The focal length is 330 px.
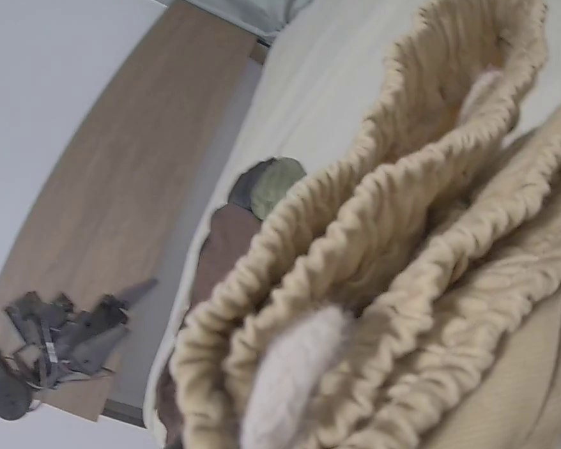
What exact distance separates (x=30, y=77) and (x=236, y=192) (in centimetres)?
93.5

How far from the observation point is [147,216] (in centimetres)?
94.6

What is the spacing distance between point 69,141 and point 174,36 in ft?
1.891

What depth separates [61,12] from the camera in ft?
3.223

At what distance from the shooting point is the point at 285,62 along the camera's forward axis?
0.960 metres

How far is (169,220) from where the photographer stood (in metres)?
0.971

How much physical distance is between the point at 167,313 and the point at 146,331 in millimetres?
78

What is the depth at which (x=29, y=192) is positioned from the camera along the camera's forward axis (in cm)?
83.9

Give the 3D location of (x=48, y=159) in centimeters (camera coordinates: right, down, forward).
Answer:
(-71.8, -19.0, 88.2)

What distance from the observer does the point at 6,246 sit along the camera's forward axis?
0.779 m

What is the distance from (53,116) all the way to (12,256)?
1.527 feet

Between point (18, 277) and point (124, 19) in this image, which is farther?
point (124, 19)

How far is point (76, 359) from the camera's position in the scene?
1.063 ft

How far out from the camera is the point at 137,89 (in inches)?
40.14

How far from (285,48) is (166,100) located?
44.8 centimetres

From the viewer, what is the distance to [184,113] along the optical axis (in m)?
1.075

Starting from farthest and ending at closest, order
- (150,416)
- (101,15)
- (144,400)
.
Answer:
1. (101,15)
2. (144,400)
3. (150,416)

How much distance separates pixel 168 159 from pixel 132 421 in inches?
30.89

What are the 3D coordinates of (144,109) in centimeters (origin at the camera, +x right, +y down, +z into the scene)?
(-45.5, -37.6, 101.3)

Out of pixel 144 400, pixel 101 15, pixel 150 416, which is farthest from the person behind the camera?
pixel 101 15

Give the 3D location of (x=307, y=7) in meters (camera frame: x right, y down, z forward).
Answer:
(0.099, -0.809, 1.090)

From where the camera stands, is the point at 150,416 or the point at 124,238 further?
the point at 124,238

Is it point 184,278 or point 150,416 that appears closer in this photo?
point 150,416
